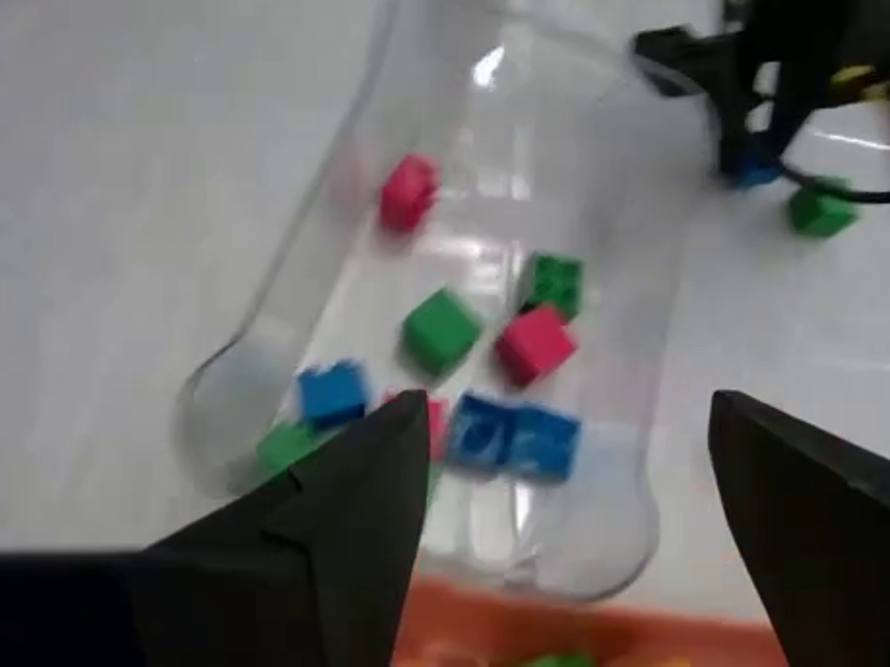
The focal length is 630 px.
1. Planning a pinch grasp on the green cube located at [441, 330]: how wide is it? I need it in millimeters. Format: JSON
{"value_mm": 38}
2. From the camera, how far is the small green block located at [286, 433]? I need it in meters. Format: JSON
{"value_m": 0.276}
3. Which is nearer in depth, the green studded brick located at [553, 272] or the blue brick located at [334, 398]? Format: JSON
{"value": "blue brick"}
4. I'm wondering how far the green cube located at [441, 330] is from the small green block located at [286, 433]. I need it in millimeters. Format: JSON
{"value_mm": 88}
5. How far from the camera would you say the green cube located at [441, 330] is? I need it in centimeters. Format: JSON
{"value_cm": 31.7}
